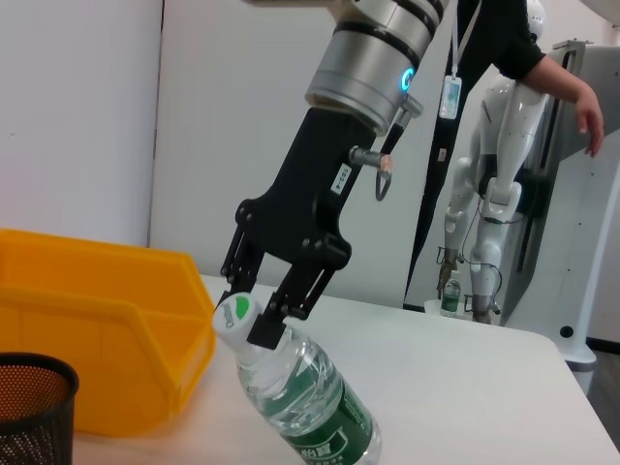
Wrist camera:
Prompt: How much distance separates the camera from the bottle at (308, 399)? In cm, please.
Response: Somewhere near 37.5 centimeters.

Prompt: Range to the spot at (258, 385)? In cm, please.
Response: I'd estimate 37.3 centimeters.

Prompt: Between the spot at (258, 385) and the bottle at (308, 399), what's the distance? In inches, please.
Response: It's about 1.3 inches.

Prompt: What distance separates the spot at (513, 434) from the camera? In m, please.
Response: It's about 0.547 meters away.

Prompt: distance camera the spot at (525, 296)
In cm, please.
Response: The camera is 203.1 centimeters from the spot at (525, 296).

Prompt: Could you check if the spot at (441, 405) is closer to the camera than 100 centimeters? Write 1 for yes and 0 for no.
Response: 1

